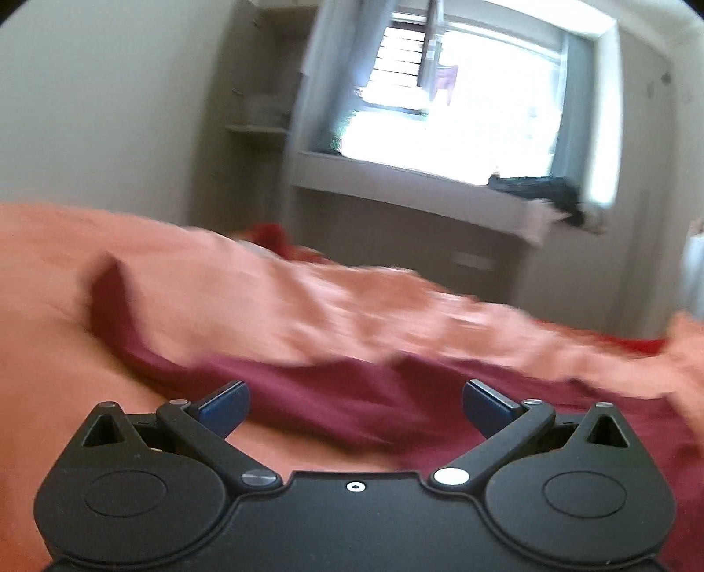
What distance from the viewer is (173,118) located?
1.27m

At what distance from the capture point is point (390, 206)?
7.055 feet

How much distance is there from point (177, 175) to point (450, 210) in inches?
57.76

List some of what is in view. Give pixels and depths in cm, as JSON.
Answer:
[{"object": "orange sheet", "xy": [330, 304], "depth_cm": 58.5}]

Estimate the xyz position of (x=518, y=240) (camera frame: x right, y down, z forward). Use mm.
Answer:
(962, -394, 1797)

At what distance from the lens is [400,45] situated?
6.396ft

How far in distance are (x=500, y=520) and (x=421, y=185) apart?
1.74 metres

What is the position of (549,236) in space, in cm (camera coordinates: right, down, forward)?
(104.5, -37.6, 155.6)

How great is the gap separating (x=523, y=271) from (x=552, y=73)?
1950mm

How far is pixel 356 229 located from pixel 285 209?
0.67 meters

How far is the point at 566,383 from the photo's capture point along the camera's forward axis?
440 mm

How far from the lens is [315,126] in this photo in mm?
1737

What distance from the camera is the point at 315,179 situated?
5.584ft

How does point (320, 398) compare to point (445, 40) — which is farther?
point (445, 40)

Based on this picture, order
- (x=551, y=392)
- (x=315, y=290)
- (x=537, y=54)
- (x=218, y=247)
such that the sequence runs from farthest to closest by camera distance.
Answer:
(x=537, y=54) → (x=218, y=247) → (x=315, y=290) → (x=551, y=392)

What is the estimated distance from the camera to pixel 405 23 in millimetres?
1835

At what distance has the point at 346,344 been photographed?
46.8cm

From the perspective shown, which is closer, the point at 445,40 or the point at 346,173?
the point at 346,173
